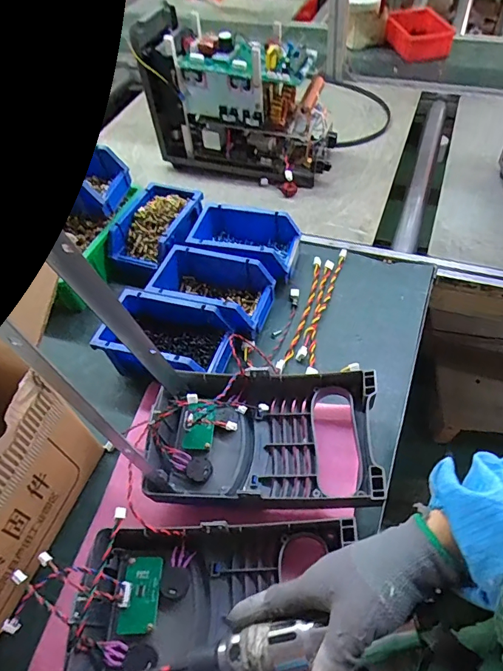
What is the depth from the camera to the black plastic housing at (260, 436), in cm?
51.2
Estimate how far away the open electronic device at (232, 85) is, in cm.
82.9
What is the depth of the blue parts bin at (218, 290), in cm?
63.3
